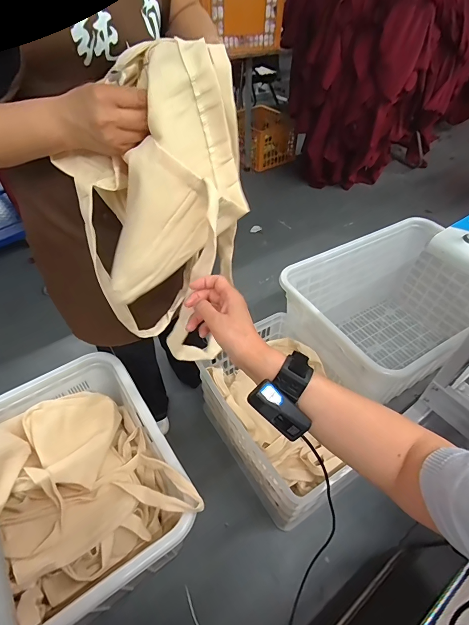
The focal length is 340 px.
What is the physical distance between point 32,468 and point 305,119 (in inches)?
79.79

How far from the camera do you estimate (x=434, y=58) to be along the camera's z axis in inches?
58.94

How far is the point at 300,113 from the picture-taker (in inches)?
75.81

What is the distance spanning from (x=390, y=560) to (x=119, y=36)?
1.186 meters

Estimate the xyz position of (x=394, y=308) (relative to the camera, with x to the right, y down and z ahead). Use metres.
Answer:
(0.697, -0.017, 1.485)

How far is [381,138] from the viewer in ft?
6.083

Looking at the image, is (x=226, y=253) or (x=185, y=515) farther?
(x=185, y=515)

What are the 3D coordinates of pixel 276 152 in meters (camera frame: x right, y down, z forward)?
(0.290, -1.102, 2.344)

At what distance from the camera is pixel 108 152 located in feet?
1.288

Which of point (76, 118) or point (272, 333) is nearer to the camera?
point (76, 118)

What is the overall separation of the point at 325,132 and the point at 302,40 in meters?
0.431

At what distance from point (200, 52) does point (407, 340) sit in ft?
4.300

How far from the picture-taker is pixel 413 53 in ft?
4.754

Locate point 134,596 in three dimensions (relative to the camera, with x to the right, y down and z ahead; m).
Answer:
(-0.239, 0.680, 0.814)

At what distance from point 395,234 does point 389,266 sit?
0.158 metres

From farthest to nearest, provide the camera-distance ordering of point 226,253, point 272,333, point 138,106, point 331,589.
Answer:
point 272,333, point 331,589, point 226,253, point 138,106

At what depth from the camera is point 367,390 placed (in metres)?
0.932

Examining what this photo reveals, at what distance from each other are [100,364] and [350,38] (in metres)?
1.695

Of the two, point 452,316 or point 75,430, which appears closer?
point 75,430

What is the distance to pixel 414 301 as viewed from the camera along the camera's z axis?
4.790ft

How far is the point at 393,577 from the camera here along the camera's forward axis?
840 millimetres

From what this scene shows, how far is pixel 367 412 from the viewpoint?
376 mm

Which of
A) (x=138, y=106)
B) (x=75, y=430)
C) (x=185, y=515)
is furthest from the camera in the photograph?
(x=75, y=430)
